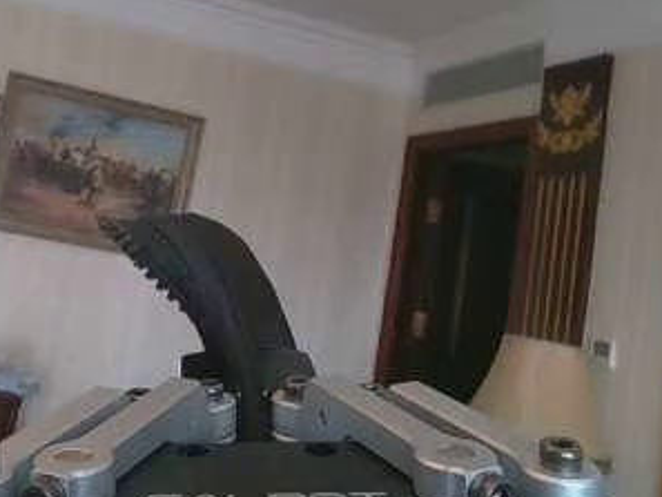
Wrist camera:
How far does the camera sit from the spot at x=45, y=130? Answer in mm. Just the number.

3261

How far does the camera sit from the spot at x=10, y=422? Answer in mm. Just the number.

2794

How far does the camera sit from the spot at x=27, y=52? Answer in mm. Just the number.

3232

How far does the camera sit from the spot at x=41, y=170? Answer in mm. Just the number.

3258

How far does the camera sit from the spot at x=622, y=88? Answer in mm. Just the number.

2927

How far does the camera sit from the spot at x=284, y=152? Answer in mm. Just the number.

3757

